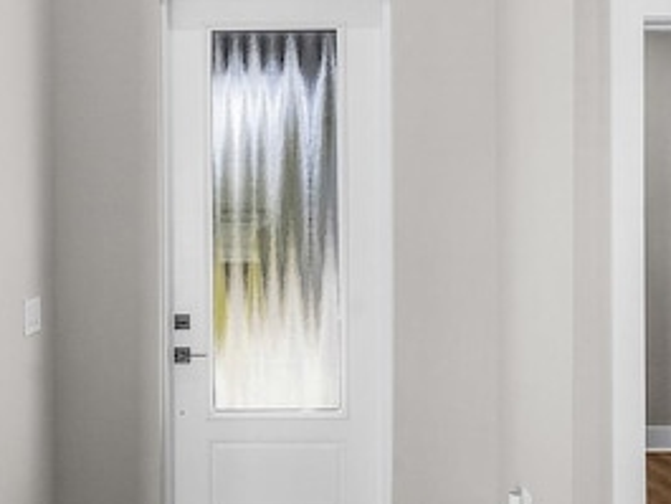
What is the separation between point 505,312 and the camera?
3.39 m

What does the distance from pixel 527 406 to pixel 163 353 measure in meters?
1.27

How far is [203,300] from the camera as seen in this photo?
3.57 metres

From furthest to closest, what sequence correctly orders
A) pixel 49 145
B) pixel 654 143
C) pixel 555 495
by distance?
pixel 654 143 > pixel 49 145 > pixel 555 495

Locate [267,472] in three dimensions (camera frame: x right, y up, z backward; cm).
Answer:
(-25, -81, -361)

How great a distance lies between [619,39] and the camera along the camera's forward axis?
2599 millimetres

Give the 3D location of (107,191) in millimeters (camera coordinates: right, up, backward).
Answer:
(-803, 213, -3416)

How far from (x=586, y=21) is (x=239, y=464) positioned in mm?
1969

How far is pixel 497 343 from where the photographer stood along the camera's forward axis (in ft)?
11.5

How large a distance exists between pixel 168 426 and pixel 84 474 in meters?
0.34

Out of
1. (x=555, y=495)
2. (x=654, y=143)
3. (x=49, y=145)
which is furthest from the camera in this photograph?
(x=654, y=143)

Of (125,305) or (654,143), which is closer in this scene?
(125,305)

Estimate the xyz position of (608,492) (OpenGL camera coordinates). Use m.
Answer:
(0.71, -0.63, -2.64)

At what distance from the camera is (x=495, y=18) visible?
11.4 ft

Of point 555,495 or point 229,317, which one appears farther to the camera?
point 229,317

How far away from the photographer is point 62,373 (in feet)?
11.2

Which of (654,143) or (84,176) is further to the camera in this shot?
(654,143)

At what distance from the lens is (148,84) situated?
3426mm

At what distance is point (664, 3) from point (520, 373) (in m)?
1.19

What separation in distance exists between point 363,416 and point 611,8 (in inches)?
67.4

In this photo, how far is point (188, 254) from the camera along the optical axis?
3562mm

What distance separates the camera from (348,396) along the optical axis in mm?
3614

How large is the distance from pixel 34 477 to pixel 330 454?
108 centimetres
